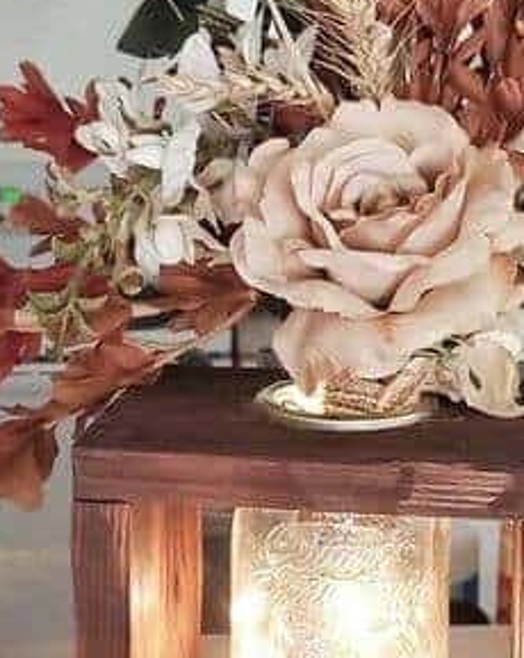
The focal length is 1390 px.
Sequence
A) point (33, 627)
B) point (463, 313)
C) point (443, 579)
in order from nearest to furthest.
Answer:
point (463, 313), point (443, 579), point (33, 627)

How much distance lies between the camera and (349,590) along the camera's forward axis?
690 millimetres

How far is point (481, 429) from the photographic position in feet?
2.12

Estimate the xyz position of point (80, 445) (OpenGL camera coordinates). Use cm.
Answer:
(-8, -5, -63)

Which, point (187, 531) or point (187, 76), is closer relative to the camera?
point (187, 76)

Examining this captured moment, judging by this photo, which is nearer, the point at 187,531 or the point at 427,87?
the point at 427,87

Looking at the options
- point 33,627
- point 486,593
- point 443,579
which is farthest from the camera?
point 486,593

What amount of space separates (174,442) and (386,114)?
176 millimetres

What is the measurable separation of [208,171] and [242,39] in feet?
0.20

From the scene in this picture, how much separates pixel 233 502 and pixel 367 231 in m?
0.14

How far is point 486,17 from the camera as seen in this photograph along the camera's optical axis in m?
0.59

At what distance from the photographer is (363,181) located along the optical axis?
1.89 ft

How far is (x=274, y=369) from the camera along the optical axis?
76 centimetres

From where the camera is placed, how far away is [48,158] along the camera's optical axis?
70 cm

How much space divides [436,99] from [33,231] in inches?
8.1

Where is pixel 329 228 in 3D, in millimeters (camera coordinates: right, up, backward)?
(28, 41, -568)

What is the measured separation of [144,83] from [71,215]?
0.27ft

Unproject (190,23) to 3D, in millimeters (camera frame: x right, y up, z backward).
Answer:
(-37, 155, -702)

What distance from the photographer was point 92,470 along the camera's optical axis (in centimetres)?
63

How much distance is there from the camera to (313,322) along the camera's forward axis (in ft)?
1.95

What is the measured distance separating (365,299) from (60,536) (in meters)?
0.69

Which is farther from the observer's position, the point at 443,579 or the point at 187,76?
the point at 443,579

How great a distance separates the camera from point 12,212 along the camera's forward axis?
26.7 inches
